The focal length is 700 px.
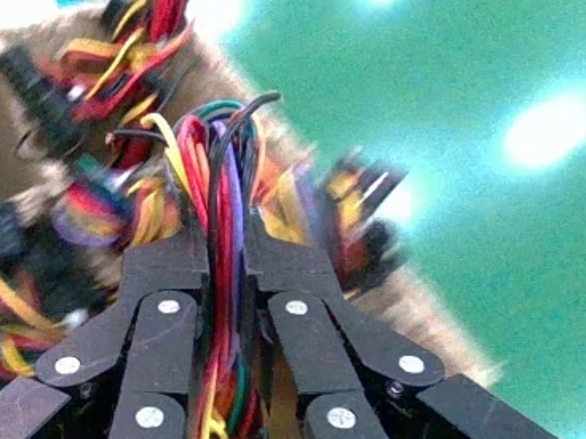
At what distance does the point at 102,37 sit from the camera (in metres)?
0.347

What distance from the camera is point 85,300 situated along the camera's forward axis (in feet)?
0.895

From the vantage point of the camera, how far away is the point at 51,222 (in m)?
0.277

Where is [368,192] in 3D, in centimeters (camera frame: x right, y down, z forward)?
(3.0, -1.2, 30.5)

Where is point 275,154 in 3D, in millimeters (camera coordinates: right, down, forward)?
(-10, -31, 331)

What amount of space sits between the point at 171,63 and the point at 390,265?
14.9 centimetres

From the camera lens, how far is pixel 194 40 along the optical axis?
35.1 cm

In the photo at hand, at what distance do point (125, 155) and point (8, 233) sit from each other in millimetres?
85

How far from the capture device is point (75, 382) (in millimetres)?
92

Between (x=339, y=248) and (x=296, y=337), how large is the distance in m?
0.182

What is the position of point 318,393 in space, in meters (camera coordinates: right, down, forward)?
(0.003, 0.023, 0.093)

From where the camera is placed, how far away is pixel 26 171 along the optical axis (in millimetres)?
349

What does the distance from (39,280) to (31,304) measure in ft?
0.034

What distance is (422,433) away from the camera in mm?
98

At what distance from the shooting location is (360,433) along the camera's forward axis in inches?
3.41

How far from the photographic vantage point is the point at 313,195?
0.953 ft
